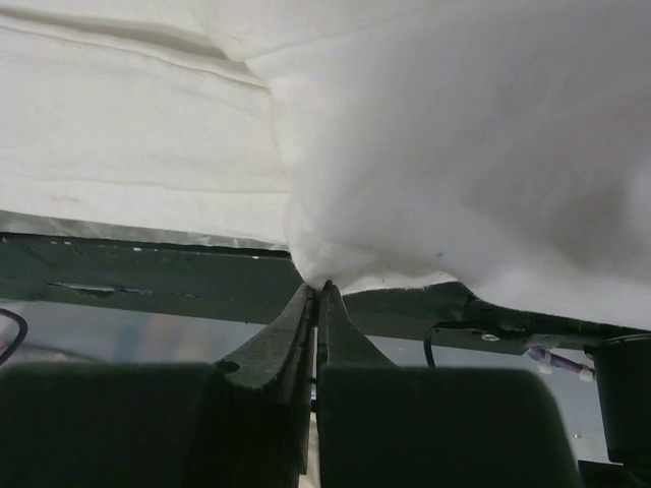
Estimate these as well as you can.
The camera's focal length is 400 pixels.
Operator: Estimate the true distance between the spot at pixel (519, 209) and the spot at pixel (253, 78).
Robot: Approx. 9.4 centimetres.
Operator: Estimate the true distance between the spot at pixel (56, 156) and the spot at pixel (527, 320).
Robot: Approx. 25.4 centimetres.
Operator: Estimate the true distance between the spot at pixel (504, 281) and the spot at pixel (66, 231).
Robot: Approx. 24.8 centimetres.
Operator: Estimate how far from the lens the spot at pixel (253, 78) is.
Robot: Approx. 11.6 centimetres.
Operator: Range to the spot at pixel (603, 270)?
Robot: Approx. 14.6 centimetres.
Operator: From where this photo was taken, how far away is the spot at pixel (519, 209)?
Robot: Approx. 13.2 centimetres.
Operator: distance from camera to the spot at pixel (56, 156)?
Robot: Approx. 17.2 centimetres.
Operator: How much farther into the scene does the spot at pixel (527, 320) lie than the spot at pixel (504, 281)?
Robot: Approx. 7.3 centimetres.
